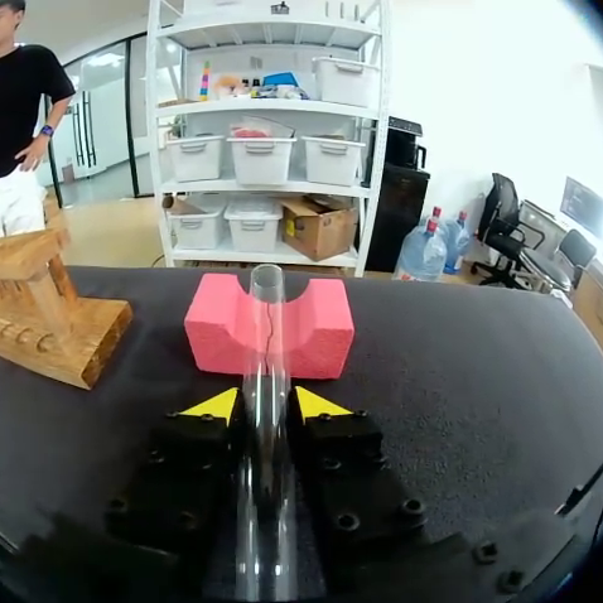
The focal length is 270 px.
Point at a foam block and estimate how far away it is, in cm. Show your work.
Location: (316, 331)
Endpoints: (184, 322), (353, 330)
Apparent span = √((353 − 184)² + (330 − 322)²) = 169 px
Actual span ≈ 7.9 cm
Distance from the camera = focal length × actual span / apparent span = 270 × 7.9 / 169 = 12.6 cm
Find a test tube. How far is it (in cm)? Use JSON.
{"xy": [265, 365], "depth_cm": 11.3}
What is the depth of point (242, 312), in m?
0.133
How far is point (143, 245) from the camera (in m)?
1.937
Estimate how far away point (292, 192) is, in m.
1.519
